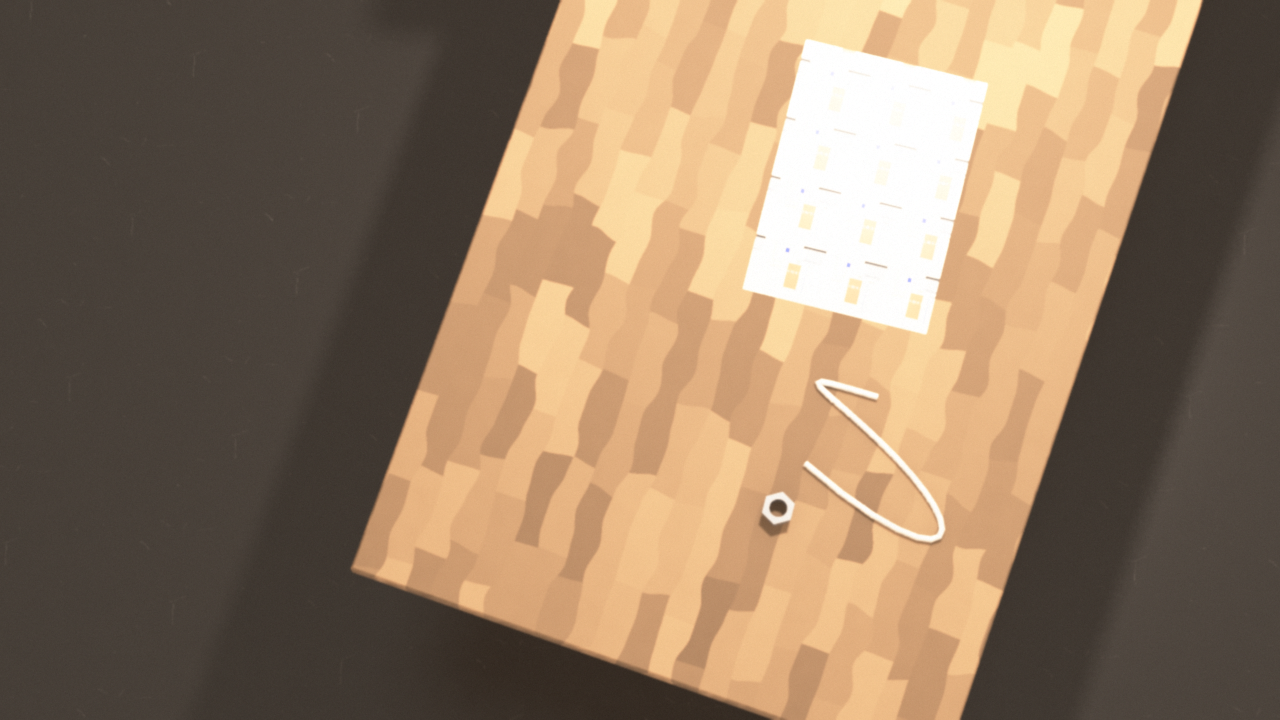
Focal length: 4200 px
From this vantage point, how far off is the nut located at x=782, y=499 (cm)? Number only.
462

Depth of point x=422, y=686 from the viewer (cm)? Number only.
525

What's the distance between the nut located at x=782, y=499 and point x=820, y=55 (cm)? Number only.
51

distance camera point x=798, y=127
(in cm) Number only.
472

